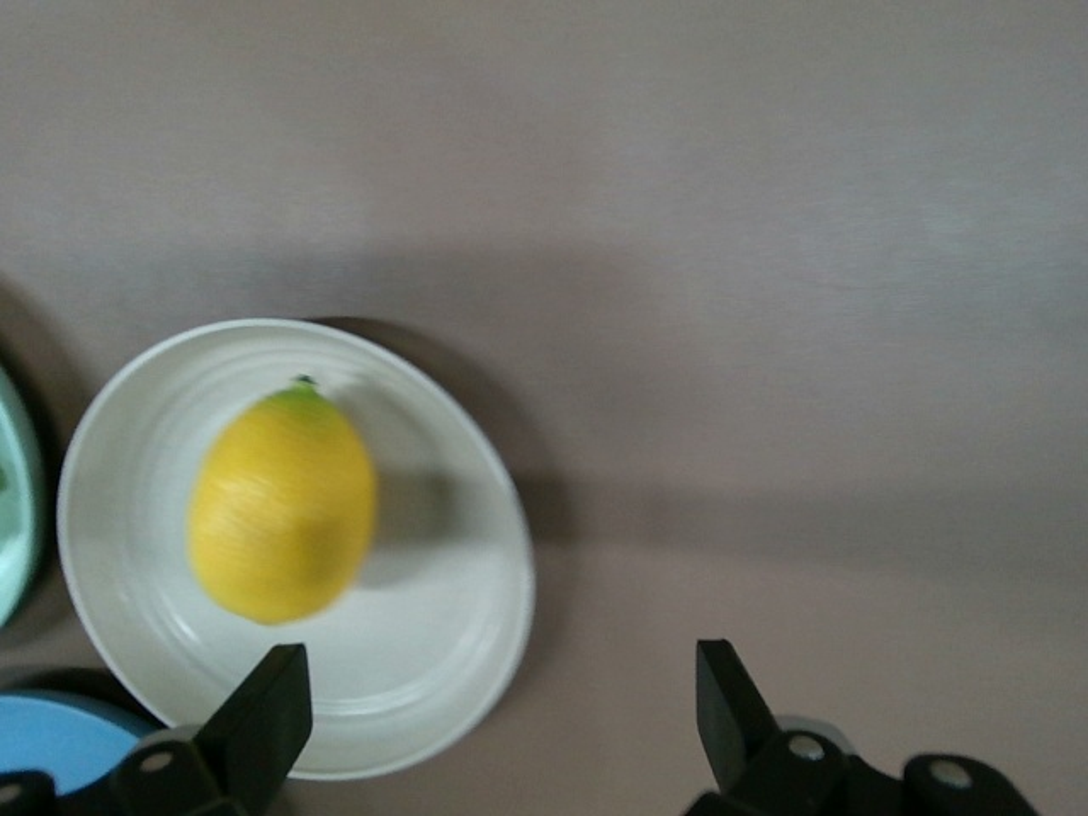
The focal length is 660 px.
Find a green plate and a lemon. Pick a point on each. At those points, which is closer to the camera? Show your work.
Green plate: pixel (21, 454), depth ~ 26.9 cm
Lemon: pixel (284, 493), depth ~ 21.8 cm
Compare the depths: 21.8 < 26.9
Closer: lemon
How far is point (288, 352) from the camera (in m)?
0.252
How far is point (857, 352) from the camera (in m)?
0.245
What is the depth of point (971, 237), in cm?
23.2
